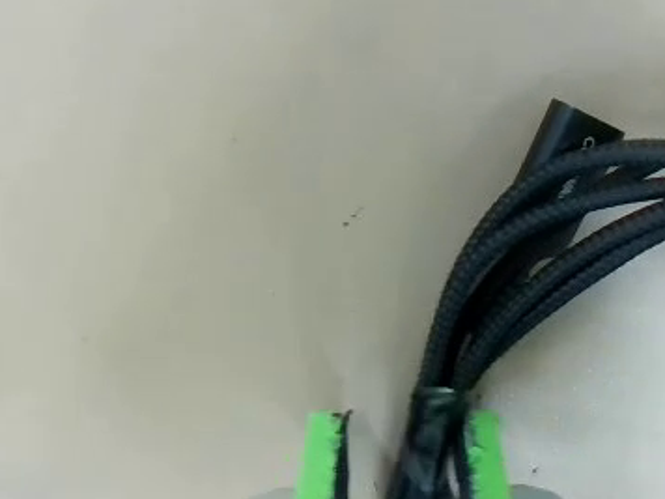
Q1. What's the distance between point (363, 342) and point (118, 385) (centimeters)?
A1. 7cm

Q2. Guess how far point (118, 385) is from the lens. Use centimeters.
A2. 17cm

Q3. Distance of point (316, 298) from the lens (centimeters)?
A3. 16cm

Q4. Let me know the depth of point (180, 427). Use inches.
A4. 7in

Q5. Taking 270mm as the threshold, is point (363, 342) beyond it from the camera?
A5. no

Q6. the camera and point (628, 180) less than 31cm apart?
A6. yes

